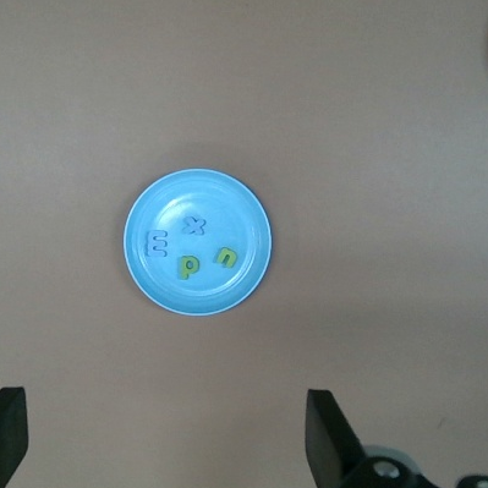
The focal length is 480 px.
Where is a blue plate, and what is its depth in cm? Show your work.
Location: (196, 231)
Endpoints: (124, 242), (270, 242)
Size in pixels = 270 − 124 = 146 px
Physical size ≈ 20.0 cm
Depth = focal length × physical size ÷ size in pixels = 480 × 20.0 ÷ 146 = 65.8 cm
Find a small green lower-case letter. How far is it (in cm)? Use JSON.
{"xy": [187, 266], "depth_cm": 66.4}
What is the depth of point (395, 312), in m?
0.674
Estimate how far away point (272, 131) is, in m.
0.655
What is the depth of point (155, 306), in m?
0.676
